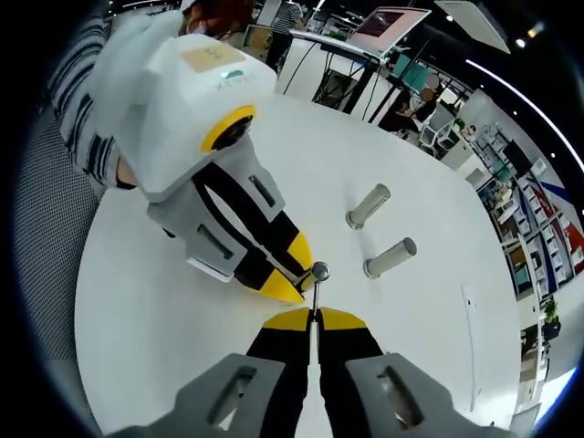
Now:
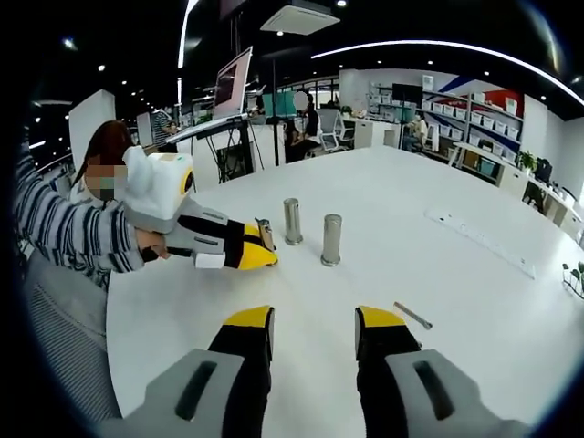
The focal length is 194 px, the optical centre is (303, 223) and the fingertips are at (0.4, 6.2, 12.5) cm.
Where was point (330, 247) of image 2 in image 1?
[381, 263]
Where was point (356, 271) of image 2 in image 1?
[385, 296]
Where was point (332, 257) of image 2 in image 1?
[375, 271]
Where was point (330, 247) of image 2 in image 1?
[382, 264]
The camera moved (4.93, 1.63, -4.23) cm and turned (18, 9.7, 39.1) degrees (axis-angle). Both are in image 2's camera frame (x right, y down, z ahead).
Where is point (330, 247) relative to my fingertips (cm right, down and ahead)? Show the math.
Same point in image 1: (381, 263)
Lens distortion: too large to triangulate
Depth by eye ≈ 22.5 cm
Right of the camera = (x − centre x) × depth / focal length = (330 − 303) × 22.5 / 194 = 3.1 cm
Down from the camera = (y − centre y) × depth / focal length = (247 − 223) × 22.5 / 194 = 2.8 cm
From the fingertips = (right, down, depth) − fingertips = (3.1, 2.8, 22.5) − (0.4, 6.2, 12.5) = (2.7, -3.4, 10.0) cm
Between the fingers? no
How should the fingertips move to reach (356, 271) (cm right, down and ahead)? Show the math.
Same point in image 1: (385, 296)
Lens distortion: too large to triangulate
Depth by eye ≈ 22.9 cm
Right of the camera ≈ 6.5 cm
Down from the camera ≈ 6.0 cm
From the fingertips = (right, down, depth) − fingertips = (6.5, 6.0, 22.9) − (0.4, 6.2, 12.5) = (6.1, -0.2, 10.4) cm
Between the fingers? no
